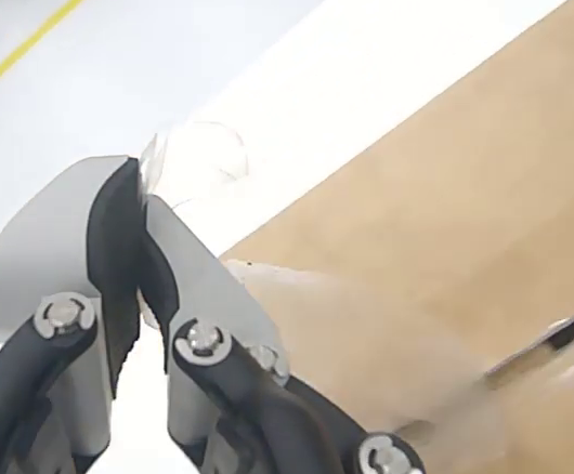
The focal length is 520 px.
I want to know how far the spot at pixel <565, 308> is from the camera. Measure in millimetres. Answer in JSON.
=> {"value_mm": 225}
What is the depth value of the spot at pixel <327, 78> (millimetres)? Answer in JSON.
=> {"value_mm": 533}
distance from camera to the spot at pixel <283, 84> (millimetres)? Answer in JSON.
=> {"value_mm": 548}
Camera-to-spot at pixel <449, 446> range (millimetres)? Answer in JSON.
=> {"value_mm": 213}
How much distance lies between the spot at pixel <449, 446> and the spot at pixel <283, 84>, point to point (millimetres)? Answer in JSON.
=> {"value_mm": 413}
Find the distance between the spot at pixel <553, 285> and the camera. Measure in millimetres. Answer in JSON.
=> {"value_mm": 230}
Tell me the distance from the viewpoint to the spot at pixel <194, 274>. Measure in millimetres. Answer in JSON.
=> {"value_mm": 94}
